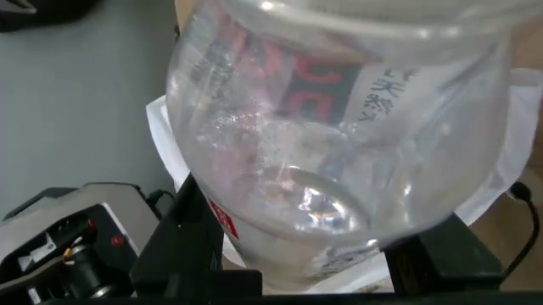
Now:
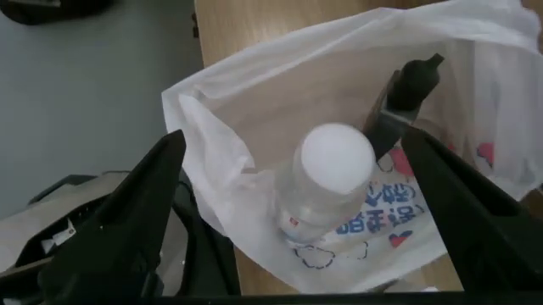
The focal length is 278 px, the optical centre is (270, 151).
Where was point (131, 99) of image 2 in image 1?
[112, 108]
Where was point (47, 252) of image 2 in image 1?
[24, 269]
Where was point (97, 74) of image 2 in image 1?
[77, 82]
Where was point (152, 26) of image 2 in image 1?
[133, 34]
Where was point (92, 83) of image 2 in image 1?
[71, 92]
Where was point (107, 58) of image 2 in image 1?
[87, 67]
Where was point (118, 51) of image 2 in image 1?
[98, 59]
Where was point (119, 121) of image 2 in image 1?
[100, 131]
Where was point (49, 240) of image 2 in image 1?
[26, 256]
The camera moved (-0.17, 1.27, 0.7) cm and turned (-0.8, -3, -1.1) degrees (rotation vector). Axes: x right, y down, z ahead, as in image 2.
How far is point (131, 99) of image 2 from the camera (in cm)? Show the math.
In image 1: (112, 108)
Lens distortion: small
Corrected for the turn = (112, 108) rotated by (0.8, 3, 1.1) degrees = (131, 102)
Disparity in y = 102 - 99 = 3 px, too small to triangulate
Estimated depth ≈ 108.4 cm
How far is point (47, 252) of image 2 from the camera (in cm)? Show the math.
In image 1: (24, 269)
Lens distortion: small
Corrected for the turn = (24, 269) rotated by (0.8, 3, 1.1) degrees = (48, 255)
Disparity in y = 255 - 252 = 3 px, too small to triangulate
Estimated depth ≈ 77.7 cm
